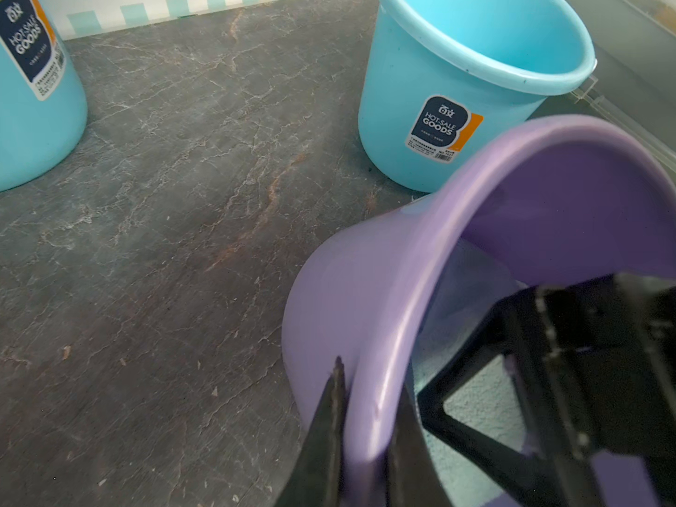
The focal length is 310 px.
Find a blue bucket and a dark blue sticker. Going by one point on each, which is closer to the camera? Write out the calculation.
Blue bucket: at (454, 55), depth ≈ 22.3 cm
Dark blue sticker: at (442, 121), depth ≈ 28.5 cm
Comparison: 22.3 < 28.5
Closer to the camera: blue bucket
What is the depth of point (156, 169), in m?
0.323
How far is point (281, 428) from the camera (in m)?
0.242
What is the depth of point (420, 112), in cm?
28.7
